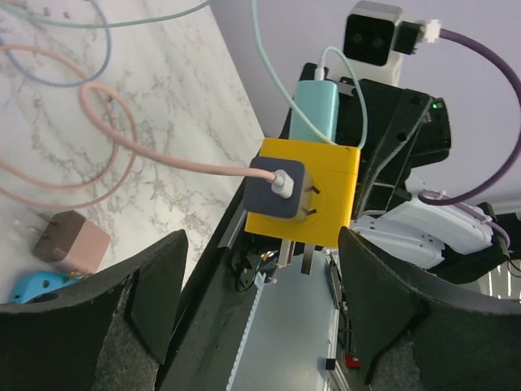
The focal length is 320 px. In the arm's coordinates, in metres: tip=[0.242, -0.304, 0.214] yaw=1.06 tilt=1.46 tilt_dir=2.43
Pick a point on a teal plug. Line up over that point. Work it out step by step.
Teal plug: at (316, 110)
Where the gripper would land: (29, 279)
Offset right in the picture: about 0.026 m
Offset up in the picture: about 0.086 m
Picture right, in the arm's axes = (cos(yaw), sin(yaw)) = (cos(1.06), sin(1.06)) = (0.489, 0.872)
Picture up, in the arm's axes = (-sin(yaw), cos(yaw)) = (-0.872, 0.489)
Move = offset right * picture right + offset up * picture up = 0.026 * (0.489, 0.872) + 0.086 * (-0.872, 0.489) = (-0.062, 0.065) m
Goal = tip + move = (0.242, -0.304) + (-0.062, 0.065) = (0.180, -0.239) m
Length of the move = sqrt((-0.062)^2 + 0.065^2) = 0.090 m
Already lined up (within 0.02 m)? 0.090 >= 0.02, so no
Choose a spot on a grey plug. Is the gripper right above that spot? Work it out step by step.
Grey plug: at (277, 186)
Where the gripper would land: (29, 279)
Offset right in the picture: about -0.012 m (measured parallel to the ground, though from here the point appears right of the landing spot)
Offset up in the picture: about 0.017 m
Picture right, in the arm's axes = (cos(yaw), sin(yaw)) = (cos(1.06), sin(1.06)) = (0.489, 0.872)
Picture up, in the arm's axes = (-sin(yaw), cos(yaw)) = (-0.872, 0.489)
Move = offset right * picture right + offset up * picture up = -0.012 * (0.489, 0.872) + 0.017 * (-0.872, 0.489) = (-0.021, -0.002) m
Goal = tip + move = (0.242, -0.304) + (-0.021, -0.002) = (0.221, -0.306) m
Length of the move = sqrt((-0.021)^2 + (-0.002)^2) = 0.021 m
Lined up (within 0.02 m)? 0.021 >= 0.02, so no
